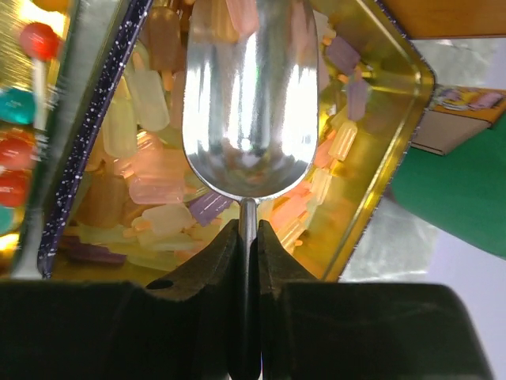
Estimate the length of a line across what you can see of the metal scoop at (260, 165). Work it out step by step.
Real span ~ 4.9 cm
Edge pixels: (190, 165), (310, 165)
Span in pixels = 310 - 190 = 120 px
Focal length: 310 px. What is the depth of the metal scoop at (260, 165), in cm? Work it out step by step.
Depth = focal length * real span / span in pixels = 310 * 4.9 / 120 = 12.7 cm
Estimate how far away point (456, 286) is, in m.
0.390
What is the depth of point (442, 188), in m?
0.220
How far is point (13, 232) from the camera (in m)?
0.131
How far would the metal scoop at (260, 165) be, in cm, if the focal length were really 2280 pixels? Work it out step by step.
Depth = focal length * real span / span in pixels = 2280 * 4.9 / 120 = 93.1 cm
